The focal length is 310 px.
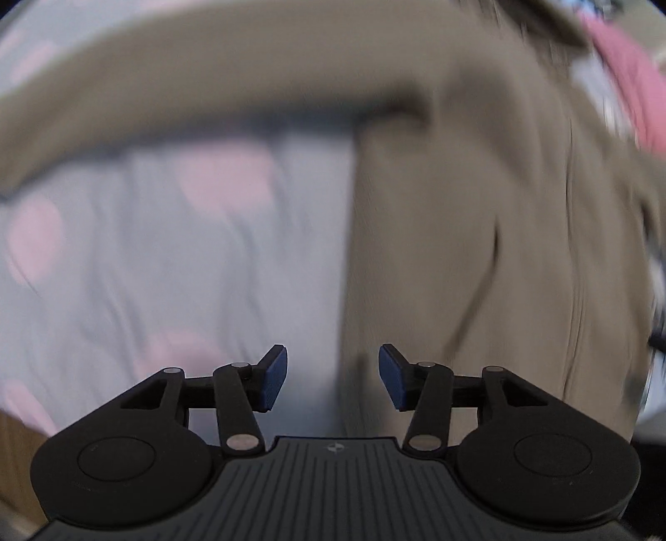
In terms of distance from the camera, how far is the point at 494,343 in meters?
0.236

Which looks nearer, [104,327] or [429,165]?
[104,327]

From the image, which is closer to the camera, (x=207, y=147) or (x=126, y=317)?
(x=126, y=317)

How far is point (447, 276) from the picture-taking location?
0.236 meters

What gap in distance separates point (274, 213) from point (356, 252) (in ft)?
0.224

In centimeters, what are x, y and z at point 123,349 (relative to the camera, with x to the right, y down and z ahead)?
(-15.1, 5.2, 17.8)

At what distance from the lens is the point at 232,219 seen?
217 millimetres

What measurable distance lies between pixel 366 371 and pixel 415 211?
0.131m

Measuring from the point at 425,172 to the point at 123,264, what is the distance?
0.253 metres

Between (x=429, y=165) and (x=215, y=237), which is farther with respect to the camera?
(x=429, y=165)

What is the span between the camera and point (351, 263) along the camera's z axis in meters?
0.229

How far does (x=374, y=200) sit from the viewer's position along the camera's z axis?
0.780 feet

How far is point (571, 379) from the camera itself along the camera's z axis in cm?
25.6

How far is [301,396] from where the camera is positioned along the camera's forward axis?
203mm

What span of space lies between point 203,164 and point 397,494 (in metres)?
0.244

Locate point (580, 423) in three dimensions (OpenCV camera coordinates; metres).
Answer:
(0.061, 0.037, 0.053)

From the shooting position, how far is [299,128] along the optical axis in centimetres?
24.1
